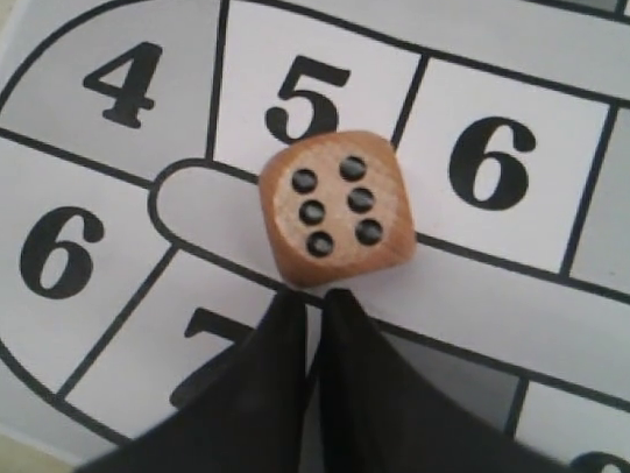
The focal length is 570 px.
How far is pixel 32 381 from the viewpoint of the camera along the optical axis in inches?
5.57

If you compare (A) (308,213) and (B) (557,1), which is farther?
(B) (557,1)

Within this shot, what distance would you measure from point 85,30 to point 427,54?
0.298ft

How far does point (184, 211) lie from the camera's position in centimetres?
14.4

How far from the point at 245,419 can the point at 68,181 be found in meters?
0.101

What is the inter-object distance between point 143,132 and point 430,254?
7.9 cm

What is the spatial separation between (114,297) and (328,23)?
0.290 feet

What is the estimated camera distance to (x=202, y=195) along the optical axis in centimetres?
14.4

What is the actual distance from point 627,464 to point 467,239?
2.33 inches

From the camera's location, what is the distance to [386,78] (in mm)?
145

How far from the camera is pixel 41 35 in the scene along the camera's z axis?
0.150m

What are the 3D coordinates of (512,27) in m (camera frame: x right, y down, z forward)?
(0.050, -0.053, 0.144)

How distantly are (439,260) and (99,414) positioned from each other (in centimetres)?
9.0

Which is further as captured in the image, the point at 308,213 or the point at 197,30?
the point at 197,30

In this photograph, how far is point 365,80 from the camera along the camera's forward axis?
0.145 m

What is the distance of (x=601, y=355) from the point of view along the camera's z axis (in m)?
0.136

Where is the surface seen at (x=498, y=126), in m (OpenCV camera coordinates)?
(0.045, -0.027, 0.142)

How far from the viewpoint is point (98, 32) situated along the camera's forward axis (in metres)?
0.150

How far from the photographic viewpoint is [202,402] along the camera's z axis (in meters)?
0.074

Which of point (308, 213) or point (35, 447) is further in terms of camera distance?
point (35, 447)

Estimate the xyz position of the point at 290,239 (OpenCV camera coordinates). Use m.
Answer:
(-0.005, 0.001, 0.113)
